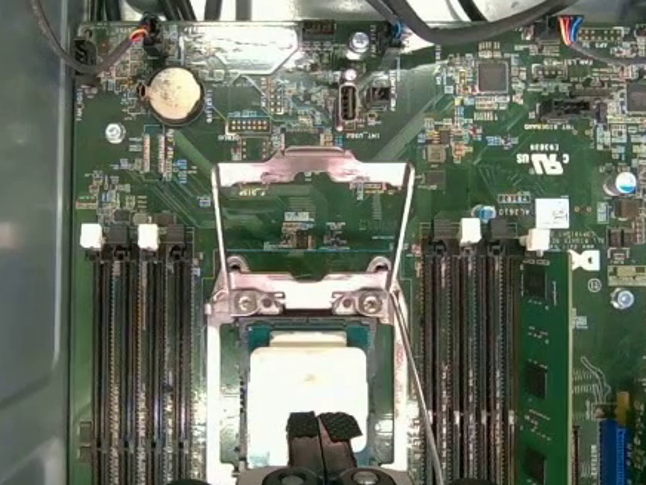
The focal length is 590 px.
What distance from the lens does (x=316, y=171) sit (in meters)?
0.22

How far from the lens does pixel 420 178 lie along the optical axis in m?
0.23

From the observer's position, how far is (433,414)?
22.8 centimetres

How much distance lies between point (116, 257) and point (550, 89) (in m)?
0.18

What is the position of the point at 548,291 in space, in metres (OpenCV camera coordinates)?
(0.076, 0.016, 0.205)

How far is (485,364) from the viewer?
0.23m

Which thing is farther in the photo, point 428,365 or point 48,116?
point 428,365

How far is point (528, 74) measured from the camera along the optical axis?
231 mm

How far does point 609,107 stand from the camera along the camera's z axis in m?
0.23

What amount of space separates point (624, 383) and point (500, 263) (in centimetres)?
6.7

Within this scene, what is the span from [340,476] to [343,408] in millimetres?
95

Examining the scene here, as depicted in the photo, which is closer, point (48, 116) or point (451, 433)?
point (48, 116)

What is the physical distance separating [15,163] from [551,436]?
0.20 meters

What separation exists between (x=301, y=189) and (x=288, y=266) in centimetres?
3.0

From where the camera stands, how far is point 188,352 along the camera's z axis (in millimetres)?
220

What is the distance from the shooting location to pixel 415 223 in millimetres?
228

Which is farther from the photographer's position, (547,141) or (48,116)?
(547,141)

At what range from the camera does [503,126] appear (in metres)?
0.23

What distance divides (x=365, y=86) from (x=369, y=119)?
0.042 ft

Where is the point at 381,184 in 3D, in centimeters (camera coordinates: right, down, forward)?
(2.2, -2.2, 22.7)

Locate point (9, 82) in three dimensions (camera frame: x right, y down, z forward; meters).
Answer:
(-0.097, -0.049, 0.172)
